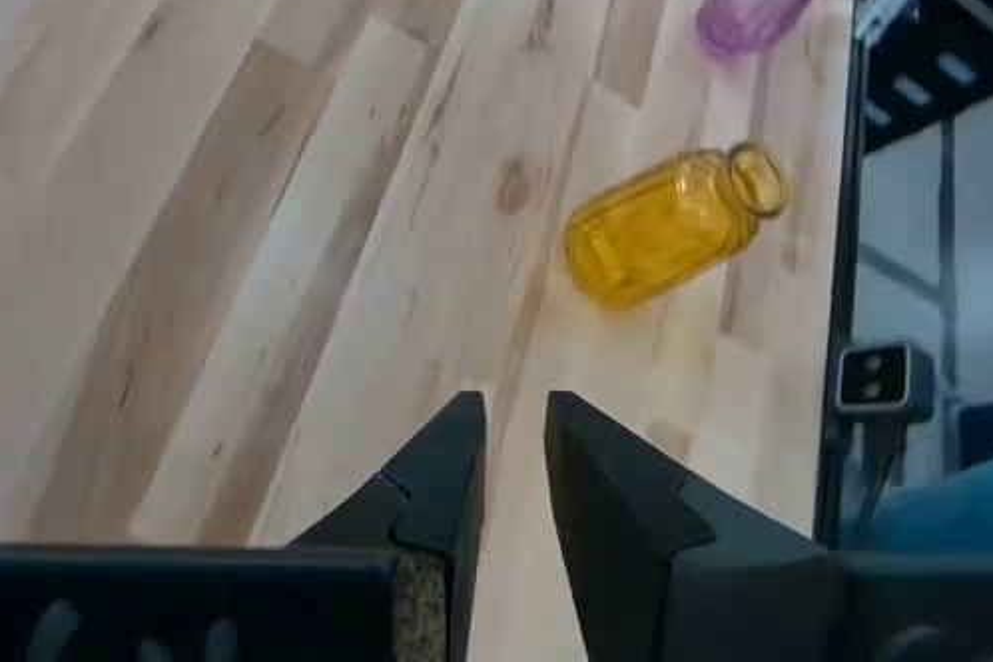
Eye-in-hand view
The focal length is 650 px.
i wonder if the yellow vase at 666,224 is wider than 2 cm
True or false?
True.

